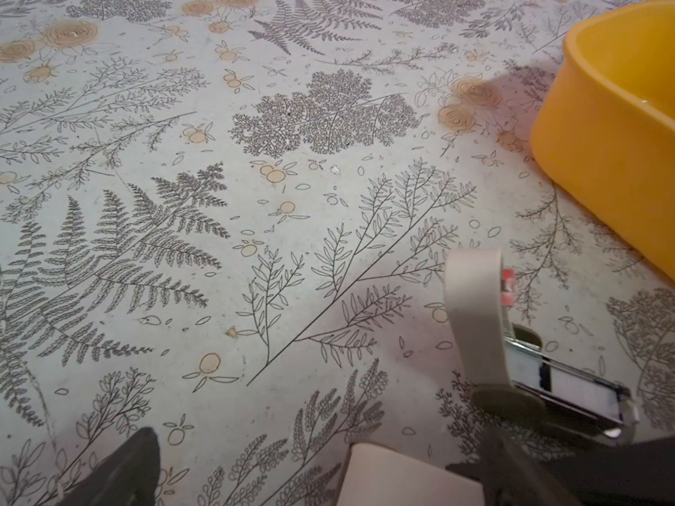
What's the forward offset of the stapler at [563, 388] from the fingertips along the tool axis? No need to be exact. 4cm
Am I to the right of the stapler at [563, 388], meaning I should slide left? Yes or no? no
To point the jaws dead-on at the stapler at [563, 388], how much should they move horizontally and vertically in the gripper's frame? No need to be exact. 9cm to the right, 2cm down
